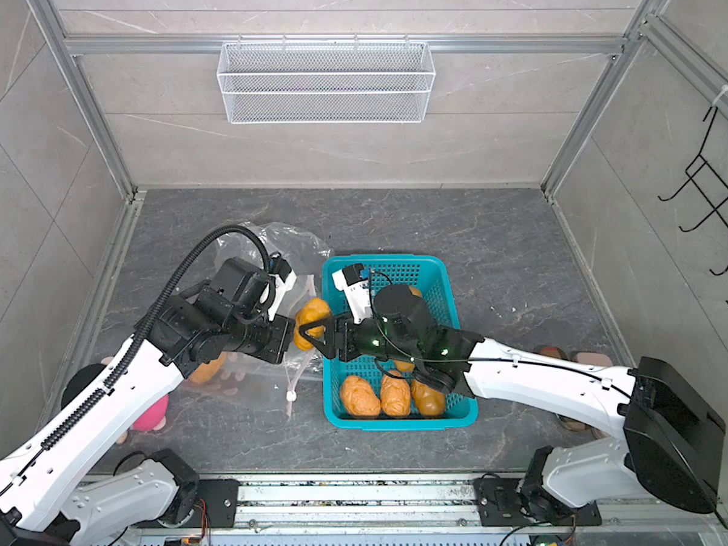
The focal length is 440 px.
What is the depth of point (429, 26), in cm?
92.3
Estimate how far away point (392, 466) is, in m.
0.794
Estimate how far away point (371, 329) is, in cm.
67.8
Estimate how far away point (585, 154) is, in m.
1.152
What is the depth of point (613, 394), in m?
0.457
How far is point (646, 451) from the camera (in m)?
0.423
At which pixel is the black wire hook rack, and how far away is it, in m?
(707, 179), 0.788 m
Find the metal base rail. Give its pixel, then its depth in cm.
(278, 521), 74.3 cm
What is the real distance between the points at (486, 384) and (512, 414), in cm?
37.5
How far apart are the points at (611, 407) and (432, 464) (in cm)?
43.6
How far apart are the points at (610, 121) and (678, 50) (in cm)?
24.7
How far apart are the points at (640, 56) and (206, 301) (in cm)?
101.7
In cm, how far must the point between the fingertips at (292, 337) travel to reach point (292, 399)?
10.0
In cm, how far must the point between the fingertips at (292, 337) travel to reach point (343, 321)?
10.5
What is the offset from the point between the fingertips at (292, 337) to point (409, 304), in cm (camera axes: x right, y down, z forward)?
16.6, -7.7, -13.1
